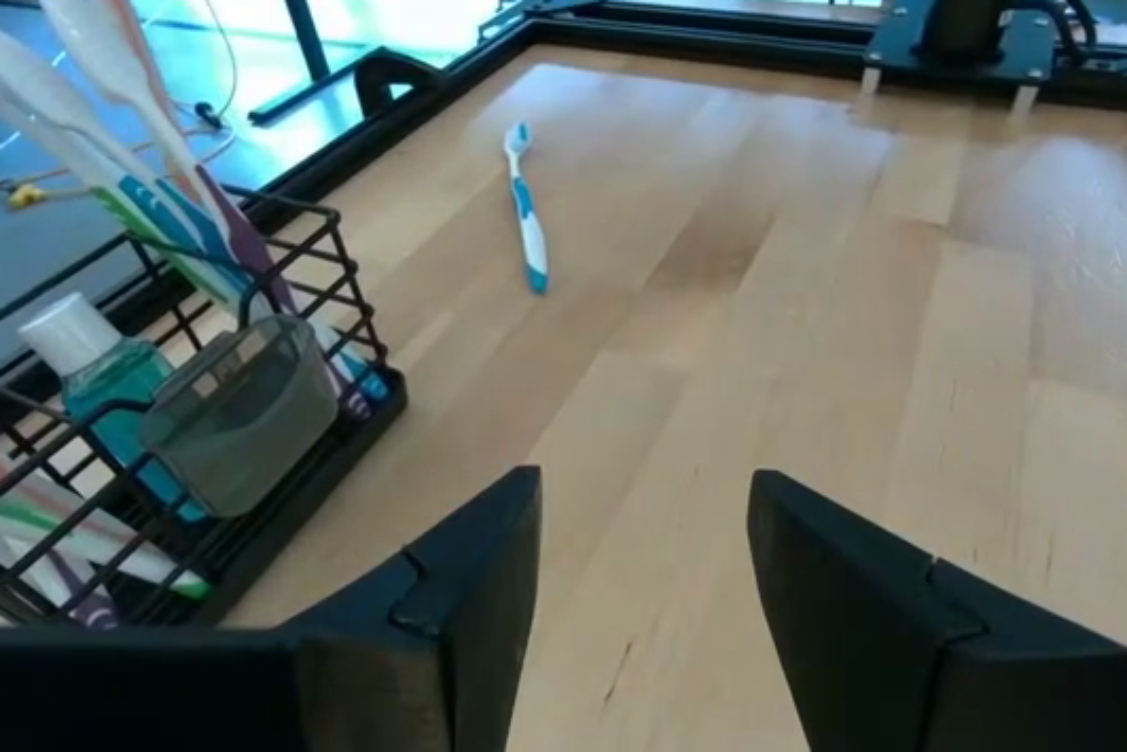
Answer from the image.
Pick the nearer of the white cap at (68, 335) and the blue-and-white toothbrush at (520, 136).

Closer: the white cap

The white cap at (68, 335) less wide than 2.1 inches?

yes

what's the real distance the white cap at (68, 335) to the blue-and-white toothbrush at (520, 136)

Straight line: 329 millimetres.

